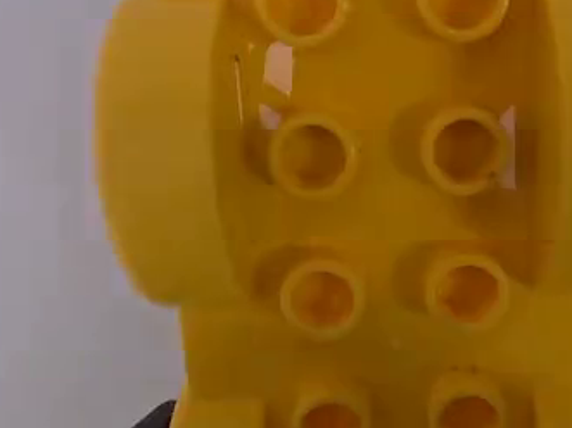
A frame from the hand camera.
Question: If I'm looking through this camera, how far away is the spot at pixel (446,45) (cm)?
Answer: 7.1

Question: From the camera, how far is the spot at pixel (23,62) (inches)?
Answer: 5.1

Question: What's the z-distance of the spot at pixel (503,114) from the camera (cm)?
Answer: 7.1

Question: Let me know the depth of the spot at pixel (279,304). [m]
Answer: 0.081

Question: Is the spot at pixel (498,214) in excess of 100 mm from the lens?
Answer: No.

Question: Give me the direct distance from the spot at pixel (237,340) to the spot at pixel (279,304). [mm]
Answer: 7

